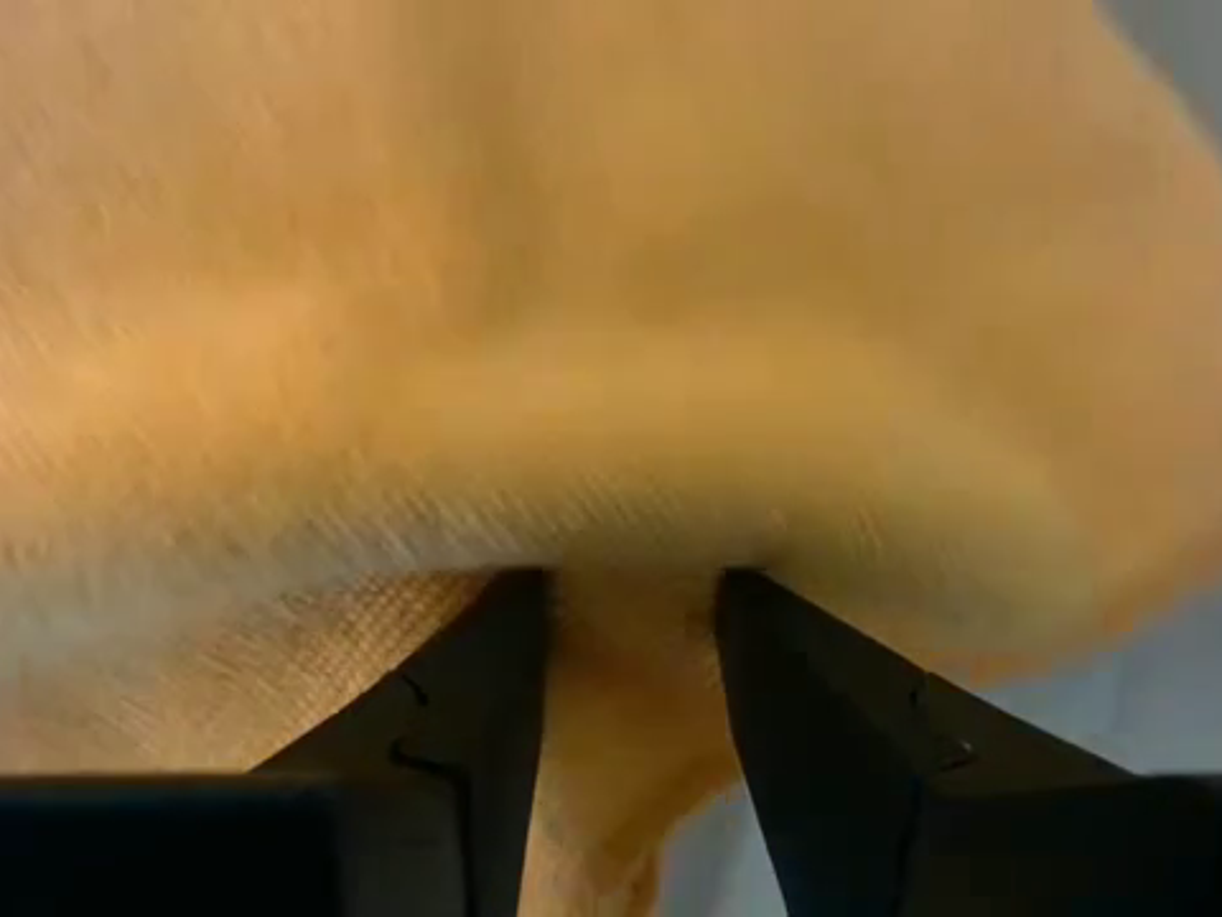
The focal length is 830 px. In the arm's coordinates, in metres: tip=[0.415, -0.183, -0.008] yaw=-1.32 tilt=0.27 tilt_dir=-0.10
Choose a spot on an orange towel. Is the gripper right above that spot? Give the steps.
Orange towel: pixel (625, 574)
Going straight down, the gripper lands at: (645, 609)
Gap right in the image ≈ -0.004 m
Gap up in the image ≈ 0.006 m
Image right, in the arm's axes = (cos(yaw), sin(yaw)) = (cos(-1.32), sin(-1.32)) = (0.248, -0.969)
Image up, in the arm's axes = (-sin(yaw), cos(yaw)) = (0.969, 0.248)
Move = gap right · image right + gap up · image up = -0.004 · (0.248, -0.969) + 0.006 · (0.969, 0.248) = (0.005, 0.005) m
New position = tip + move = (0.415, -0.183) + (0.005, 0.005) = (0.420, -0.178) m
Length of the move = √(0.005² + 0.005²) = 0.007 m
Lined up (within 0.02 m)? 0.007 < 0.02, so yes
